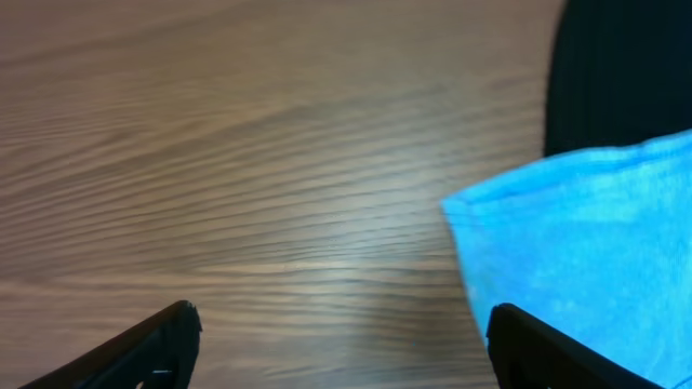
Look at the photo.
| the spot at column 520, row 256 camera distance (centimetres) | 22.5 |
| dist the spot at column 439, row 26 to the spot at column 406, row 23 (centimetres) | 2.5 |
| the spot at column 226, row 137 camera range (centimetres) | 28.2 |
